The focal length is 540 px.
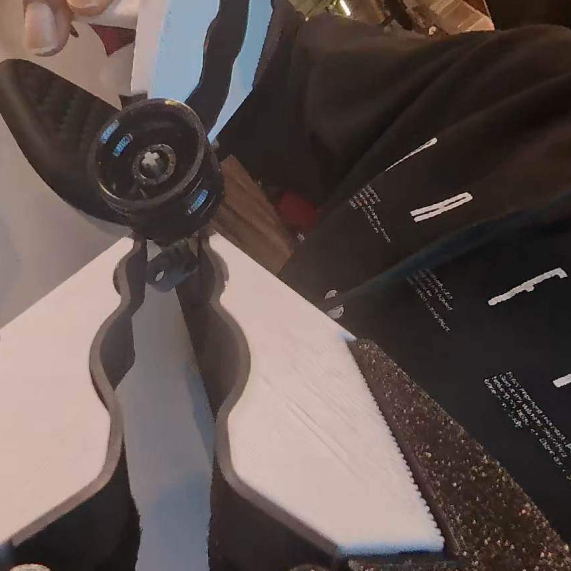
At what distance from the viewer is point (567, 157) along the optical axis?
1.062 ft

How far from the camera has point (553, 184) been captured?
309 mm

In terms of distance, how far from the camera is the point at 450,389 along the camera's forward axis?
263mm

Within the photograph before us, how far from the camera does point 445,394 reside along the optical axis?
26.2cm

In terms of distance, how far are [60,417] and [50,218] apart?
23.4cm

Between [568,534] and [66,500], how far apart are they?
0.713 feet

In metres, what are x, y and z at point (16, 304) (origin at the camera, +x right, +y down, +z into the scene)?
(-0.117, 0.008, 0.213)

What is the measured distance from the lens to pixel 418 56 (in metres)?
0.408

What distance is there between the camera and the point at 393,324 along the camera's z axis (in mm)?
291

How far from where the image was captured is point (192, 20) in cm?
15.4

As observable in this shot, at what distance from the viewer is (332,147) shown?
0.413 meters

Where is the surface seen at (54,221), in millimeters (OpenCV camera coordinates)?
(-131, -36, 278)

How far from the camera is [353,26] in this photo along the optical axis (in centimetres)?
44.4

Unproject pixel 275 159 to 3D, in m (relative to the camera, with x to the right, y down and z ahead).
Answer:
(-0.014, -0.102, 0.442)
